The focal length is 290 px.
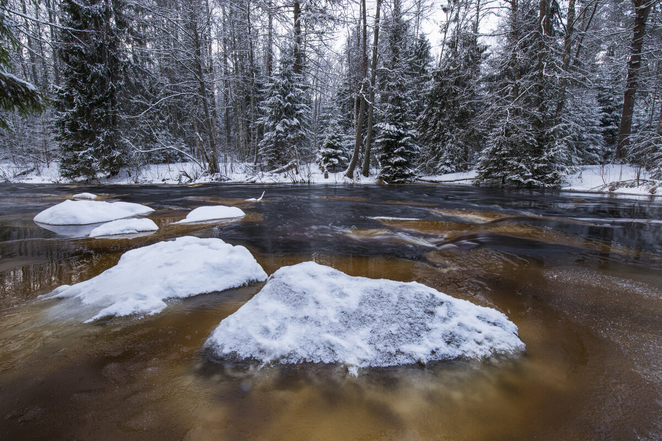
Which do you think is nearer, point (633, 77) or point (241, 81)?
point (633, 77)

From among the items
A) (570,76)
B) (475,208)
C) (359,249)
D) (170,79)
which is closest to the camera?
(359,249)

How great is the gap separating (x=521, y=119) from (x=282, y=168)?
42.6 ft

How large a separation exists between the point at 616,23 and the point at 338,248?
22.5 metres

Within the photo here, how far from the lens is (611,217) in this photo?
7148 mm

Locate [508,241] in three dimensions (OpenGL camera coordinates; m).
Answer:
(3.10, -0.38, -5.00)

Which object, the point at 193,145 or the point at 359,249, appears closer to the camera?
the point at 359,249

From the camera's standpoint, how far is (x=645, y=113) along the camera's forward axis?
2078 cm

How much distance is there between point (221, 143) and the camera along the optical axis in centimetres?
2714

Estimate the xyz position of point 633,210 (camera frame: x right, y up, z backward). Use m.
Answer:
(8.80, 0.30, -8.32)

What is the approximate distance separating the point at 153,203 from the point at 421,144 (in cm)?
1924

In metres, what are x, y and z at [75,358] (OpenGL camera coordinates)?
(-1.71, -0.92, -1.91)

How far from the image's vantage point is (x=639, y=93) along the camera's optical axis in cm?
1611

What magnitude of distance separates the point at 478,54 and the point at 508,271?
20671 millimetres

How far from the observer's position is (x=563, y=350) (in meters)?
2.06

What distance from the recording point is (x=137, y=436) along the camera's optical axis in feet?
4.51

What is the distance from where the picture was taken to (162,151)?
23.4m

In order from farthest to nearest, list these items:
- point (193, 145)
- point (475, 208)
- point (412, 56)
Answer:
point (193, 145), point (412, 56), point (475, 208)

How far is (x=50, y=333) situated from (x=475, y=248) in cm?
512

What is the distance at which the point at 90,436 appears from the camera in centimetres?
137

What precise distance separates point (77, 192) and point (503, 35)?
20.8m

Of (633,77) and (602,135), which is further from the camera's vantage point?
(602,135)

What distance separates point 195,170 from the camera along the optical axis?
18.8 meters
